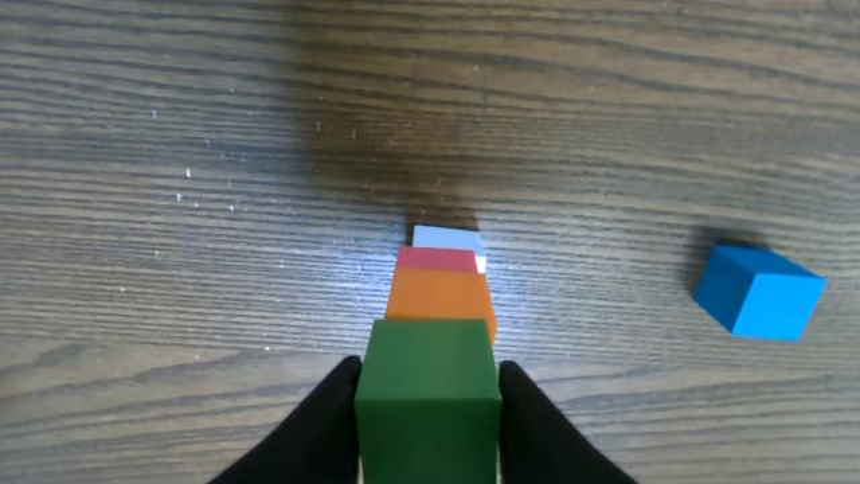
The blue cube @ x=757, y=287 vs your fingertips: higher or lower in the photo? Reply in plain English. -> In the photo, the blue cube @ x=757, y=287 appears higher than the fingertips.
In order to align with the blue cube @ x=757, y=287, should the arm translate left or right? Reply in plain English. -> Hmm, right.
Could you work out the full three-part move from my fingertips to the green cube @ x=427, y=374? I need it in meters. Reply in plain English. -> Should be 0.000 m to the left, 0.012 m up and 0.010 m back.
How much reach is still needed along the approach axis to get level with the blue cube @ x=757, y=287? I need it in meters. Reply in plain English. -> Something like 0.058 m.
